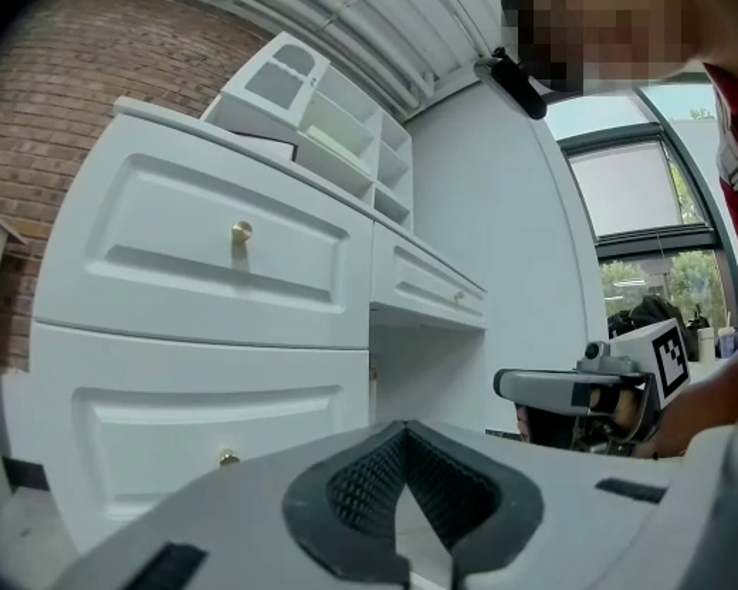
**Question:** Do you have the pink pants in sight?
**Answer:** no

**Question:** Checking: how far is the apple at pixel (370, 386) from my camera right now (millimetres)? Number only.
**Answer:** not in the image

